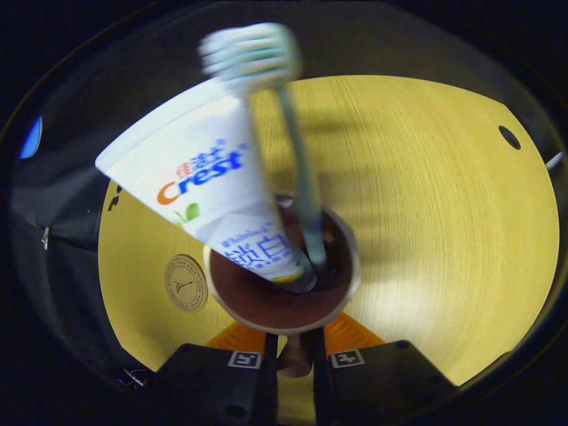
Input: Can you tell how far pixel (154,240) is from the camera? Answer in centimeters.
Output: 26.7 cm
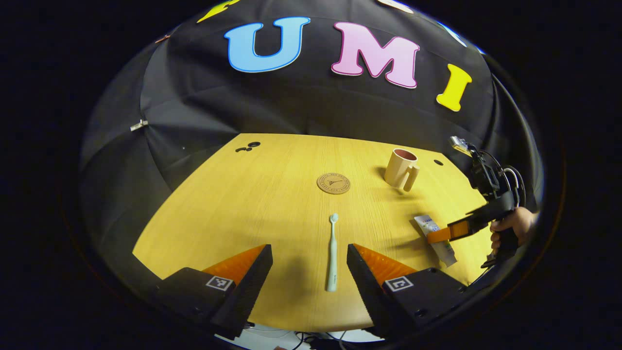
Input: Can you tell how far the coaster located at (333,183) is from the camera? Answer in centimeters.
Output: 40.5 cm
